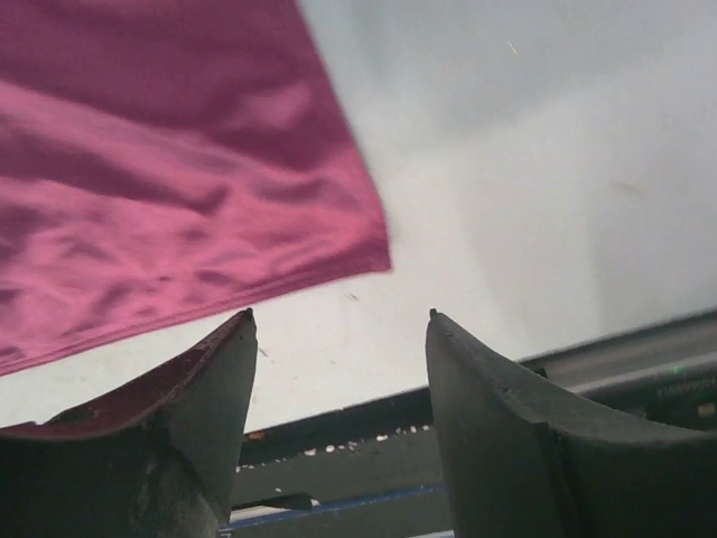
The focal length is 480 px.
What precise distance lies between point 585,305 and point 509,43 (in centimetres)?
12.5

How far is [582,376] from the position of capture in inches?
9.92

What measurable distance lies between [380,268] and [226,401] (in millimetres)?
114

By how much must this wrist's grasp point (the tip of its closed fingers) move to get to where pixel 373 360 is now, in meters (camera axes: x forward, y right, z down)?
(0.098, 0.013, 0.030)

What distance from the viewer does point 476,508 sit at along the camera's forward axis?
0.10m

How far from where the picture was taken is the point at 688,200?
0.624ft

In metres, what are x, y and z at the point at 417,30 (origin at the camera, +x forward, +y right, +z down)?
(0.156, 0.019, -0.077)

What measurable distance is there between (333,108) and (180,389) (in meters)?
0.12

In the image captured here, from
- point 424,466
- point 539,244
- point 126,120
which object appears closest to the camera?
point 126,120

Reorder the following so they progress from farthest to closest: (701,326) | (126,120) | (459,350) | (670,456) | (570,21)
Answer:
1. (701,326)
2. (126,120)
3. (570,21)
4. (459,350)
5. (670,456)

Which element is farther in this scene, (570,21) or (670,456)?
(570,21)

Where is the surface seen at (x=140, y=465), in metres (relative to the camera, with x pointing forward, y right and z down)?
(0.064, -0.029, 0.027)

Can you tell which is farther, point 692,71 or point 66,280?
point 66,280

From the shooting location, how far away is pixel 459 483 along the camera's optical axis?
0.11 meters

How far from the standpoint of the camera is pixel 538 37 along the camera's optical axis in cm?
15.6

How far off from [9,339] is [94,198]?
108 millimetres

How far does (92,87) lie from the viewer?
16.7 centimetres

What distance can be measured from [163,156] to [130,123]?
1.6 cm

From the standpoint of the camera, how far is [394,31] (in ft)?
0.51

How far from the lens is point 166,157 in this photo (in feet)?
0.60

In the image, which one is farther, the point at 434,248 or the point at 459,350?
the point at 434,248

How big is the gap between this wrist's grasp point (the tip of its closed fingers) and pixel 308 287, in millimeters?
72

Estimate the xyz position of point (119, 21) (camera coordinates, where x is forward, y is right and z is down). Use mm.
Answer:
(154, -78, -81)

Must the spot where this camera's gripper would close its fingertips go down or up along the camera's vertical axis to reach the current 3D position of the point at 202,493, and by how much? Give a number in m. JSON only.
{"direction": "down", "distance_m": 0.026}

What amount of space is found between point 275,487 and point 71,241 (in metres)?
0.20

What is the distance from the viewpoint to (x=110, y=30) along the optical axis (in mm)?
156

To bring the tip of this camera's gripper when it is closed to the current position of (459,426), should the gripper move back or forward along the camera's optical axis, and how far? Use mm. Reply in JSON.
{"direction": "back", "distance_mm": 42}
